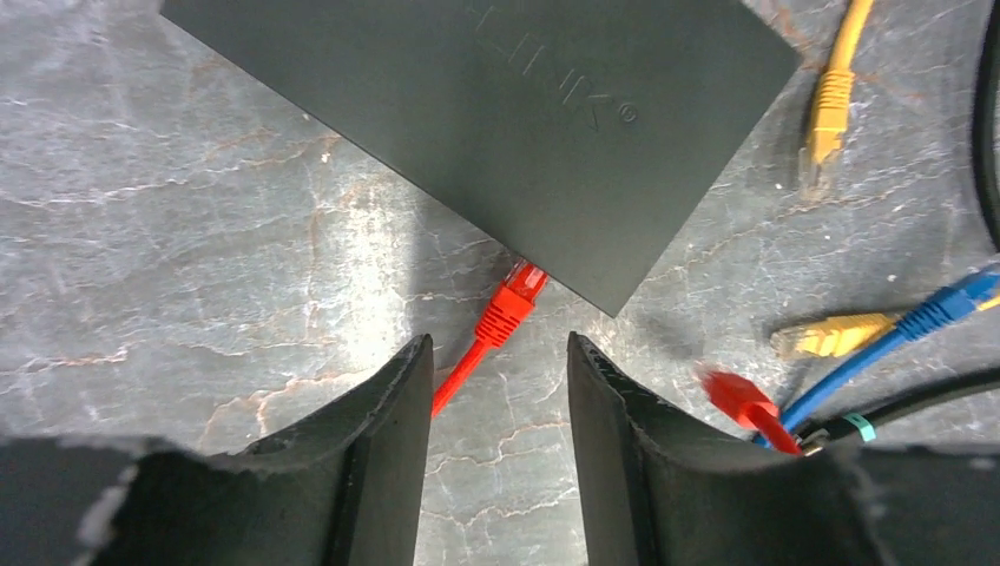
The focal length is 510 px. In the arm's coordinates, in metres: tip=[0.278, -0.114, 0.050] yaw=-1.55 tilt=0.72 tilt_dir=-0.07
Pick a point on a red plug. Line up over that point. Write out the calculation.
Red plug: pixel (512, 303)
Where the gripper would land: (495, 326)
Offset right in the image ≈ 0.005 m
Offset up in the image ≈ 0.008 m
Image right, in the arm's axes = (cos(yaw), sin(yaw)) = (cos(-1.55), sin(-1.55)) = (0.021, -1.000)
Image up, in the arm's axes = (-sin(yaw), cos(yaw)) = (1.000, 0.021)
Move = offset right × image right + offset up × image up = 0.005 × (0.021, -1.000) + 0.008 × (1.000, 0.021) = (0.008, -0.005) m
Goal = tip + move = (0.278, -0.114) + (0.008, -0.005) = (0.286, -0.119) m
Distance to move = √(0.008² + (-0.005)²) = 0.009 m
Lined up to begin with (within 0.02 m)? 0.009 < 0.02, so yes
